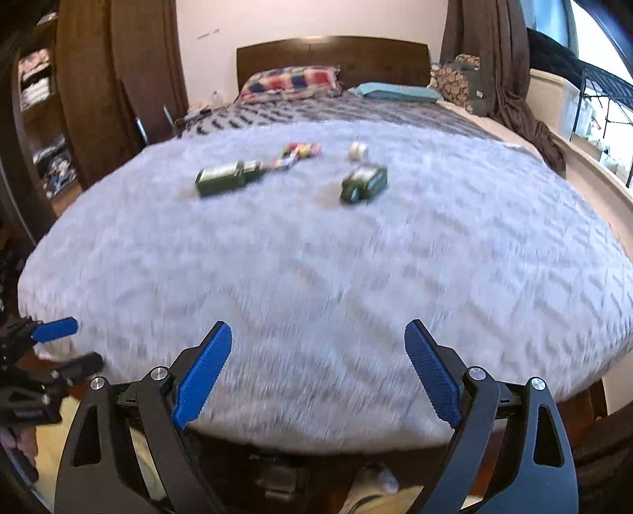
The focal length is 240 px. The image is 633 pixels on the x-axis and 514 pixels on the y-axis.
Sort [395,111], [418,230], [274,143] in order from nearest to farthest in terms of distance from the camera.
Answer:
[418,230] → [274,143] → [395,111]

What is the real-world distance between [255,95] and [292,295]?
1533 mm

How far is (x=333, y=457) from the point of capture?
0.436 ft

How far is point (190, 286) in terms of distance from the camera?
21.8 cm

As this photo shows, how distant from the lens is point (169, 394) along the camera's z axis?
61 mm

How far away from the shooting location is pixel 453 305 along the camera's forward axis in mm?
178

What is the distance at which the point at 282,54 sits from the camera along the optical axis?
4.318 feet

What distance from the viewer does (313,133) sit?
55.9 cm

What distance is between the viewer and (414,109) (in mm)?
970

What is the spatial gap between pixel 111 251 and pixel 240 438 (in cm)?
31.6

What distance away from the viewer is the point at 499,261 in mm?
208

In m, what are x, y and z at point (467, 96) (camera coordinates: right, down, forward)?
(0.945, -1.017, 1.036)

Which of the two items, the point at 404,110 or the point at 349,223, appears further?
the point at 404,110

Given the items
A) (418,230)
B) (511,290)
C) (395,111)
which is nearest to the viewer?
(511,290)

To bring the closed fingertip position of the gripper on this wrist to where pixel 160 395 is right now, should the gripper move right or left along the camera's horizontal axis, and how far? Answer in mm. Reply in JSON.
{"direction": "left", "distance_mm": 49}

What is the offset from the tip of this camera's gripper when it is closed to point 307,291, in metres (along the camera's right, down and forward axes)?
(-0.008, -0.010, 0.072)

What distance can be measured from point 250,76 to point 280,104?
66.2cm

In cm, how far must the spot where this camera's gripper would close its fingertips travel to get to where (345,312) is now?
6.0

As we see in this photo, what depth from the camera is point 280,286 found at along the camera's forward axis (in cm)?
20.8

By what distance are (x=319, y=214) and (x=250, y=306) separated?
0.144 meters

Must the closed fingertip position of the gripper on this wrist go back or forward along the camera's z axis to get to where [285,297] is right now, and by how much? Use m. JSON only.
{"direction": "forward", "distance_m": 0.069}

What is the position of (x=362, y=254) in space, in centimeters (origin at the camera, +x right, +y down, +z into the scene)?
(4.4, -0.6, 22.5)

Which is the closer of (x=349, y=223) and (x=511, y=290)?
(x=511, y=290)

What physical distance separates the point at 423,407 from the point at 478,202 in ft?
0.986

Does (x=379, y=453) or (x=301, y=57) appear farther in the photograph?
(x=301, y=57)

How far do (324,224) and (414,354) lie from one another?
19.3 centimetres

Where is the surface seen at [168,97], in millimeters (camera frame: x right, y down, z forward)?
(-1184, -1310, 1365)
